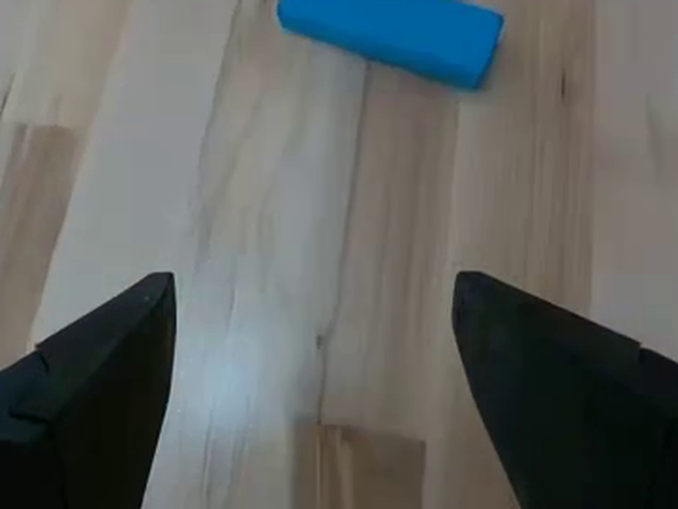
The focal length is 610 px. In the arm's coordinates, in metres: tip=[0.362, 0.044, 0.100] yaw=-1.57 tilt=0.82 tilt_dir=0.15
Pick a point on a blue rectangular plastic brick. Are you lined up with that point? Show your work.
Blue rectangular plastic brick: pixel (416, 30)
Spot straight below the gripper: (336, 383)
Offset right in the image ≈ 0.035 m
Offset up in the image ≈ 0.110 m
Image right, in the arm's axes = (cos(yaw), sin(yaw)) = (cos(-1.57), sin(-1.57)) = (0.001, -1.000)
Image up, in the arm's axes = (-sin(yaw), cos(yaw)) = (1.000, 0.001)
Move = offset right * image right + offset up * image up = 0.035 * (0.001, -1.000) + 0.110 * (1.000, 0.001) = (0.110, -0.035) m
Goal = tip + move = (0.362, 0.044) + (0.110, -0.035) = (0.472, 0.009) m
Length of the move = sqrt(0.110^2 + (-0.035)^2) = 0.115 m
Lined up (within 0.02 m)? 0.115 >= 0.02, so no
